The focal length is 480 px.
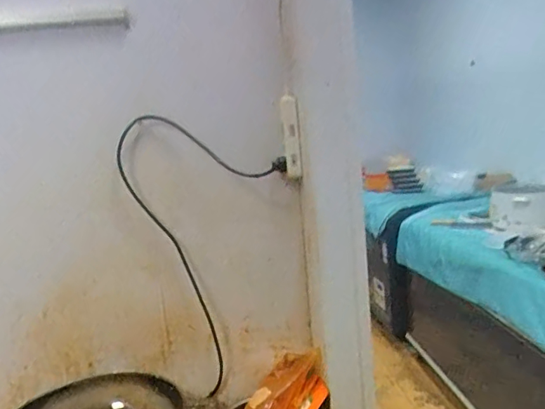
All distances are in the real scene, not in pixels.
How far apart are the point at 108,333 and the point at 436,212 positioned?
2.053 m

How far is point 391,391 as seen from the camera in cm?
259.9

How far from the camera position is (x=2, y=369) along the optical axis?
1.027 meters

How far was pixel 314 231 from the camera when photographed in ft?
3.296

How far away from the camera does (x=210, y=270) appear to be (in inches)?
41.22

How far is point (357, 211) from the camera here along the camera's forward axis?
926 millimetres

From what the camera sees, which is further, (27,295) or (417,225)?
(417,225)

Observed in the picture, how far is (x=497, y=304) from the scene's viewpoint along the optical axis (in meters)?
1.954

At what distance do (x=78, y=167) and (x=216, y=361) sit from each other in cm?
50.7

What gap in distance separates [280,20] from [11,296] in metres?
0.809

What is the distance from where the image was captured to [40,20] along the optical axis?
1008mm

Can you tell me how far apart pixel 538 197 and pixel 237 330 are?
5.000 ft

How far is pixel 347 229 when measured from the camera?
0.961 metres

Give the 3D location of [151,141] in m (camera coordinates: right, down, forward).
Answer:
(-0.245, -0.127, 0.966)

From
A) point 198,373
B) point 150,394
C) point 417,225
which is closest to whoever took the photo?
point 150,394

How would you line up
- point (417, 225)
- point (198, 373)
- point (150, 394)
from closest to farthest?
point (150, 394), point (198, 373), point (417, 225)

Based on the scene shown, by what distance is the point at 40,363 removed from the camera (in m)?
1.034

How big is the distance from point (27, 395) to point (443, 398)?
7.119 feet

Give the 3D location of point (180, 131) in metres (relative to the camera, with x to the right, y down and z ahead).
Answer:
(-0.184, -0.145, 0.953)

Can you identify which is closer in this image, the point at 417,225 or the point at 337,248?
the point at 337,248

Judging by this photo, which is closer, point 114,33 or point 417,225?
point 114,33

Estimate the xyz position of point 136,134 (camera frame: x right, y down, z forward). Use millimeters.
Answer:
(-277, -142, 975)

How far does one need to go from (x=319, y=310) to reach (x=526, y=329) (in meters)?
1.137
